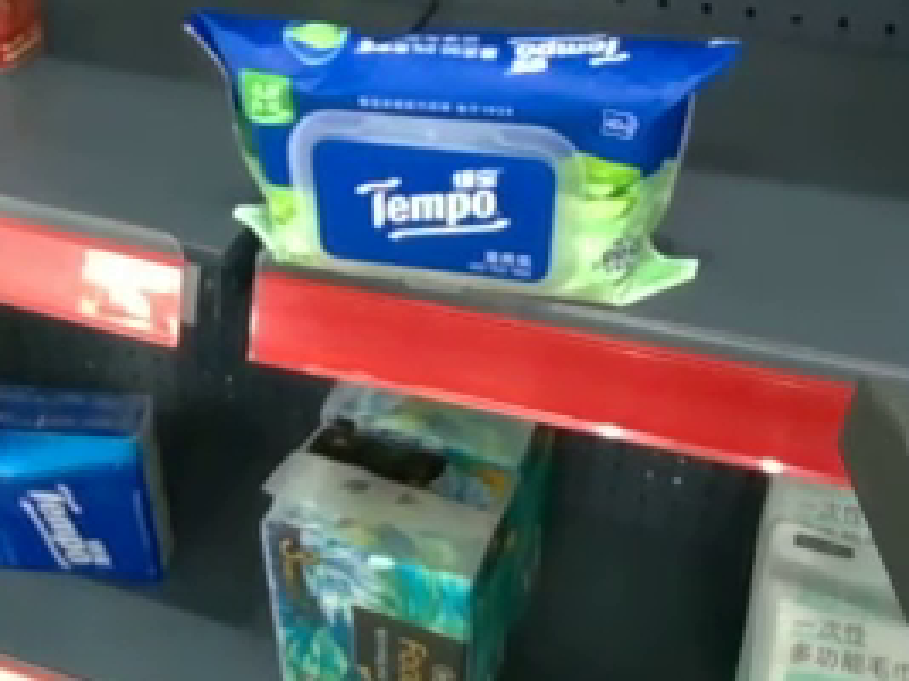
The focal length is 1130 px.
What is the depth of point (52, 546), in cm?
81.6
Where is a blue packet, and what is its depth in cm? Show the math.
Position in the image: (457, 151)
Endpoints: (448, 284), (463, 33)
Apparent span = √((463 - 448)² + (284 - 33)²) = 251 px
Real span ≈ 9.5 cm
Distance = focal length × real span / apparent span = 1130 × 9.5 / 251 = 42.8 cm
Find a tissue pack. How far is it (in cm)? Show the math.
Position in the image: (73, 498)
Endpoints: (69, 571), (85, 391)
Apparent span = √((85 - 69)² + (571 - 391)²) = 181 px
Real span ≈ 13.3 cm
Distance = focal length × real span / apparent span = 1130 × 13.3 / 181 = 83.0 cm
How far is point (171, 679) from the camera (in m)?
0.774
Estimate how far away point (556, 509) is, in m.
0.906
